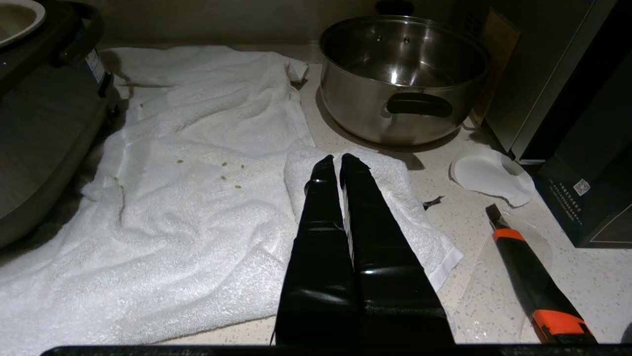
Input: When you look at this photo, can you tell me which of the two, point x=277, y=21 or point x=22, y=226, is positioned farther away from the camera that took it?
Output: point x=277, y=21
Input: If I'm looking through this camera, how far away is point x=525, y=65? Round it.
Output: 40 centimeters
Input: In this picture, how far from the camera is point x=413, y=145? Round it.
Output: 48 centimeters
Input: please estimate depth for point x=430, y=199
Round it.
Output: 40 centimeters
Input: Check whether the distance from the camera to point x=201, y=296 exceeds 49 centimeters.
Output: no
Input: Could you estimate how far point x=196, y=182 is from the camera? Round it.
Output: 41 centimeters
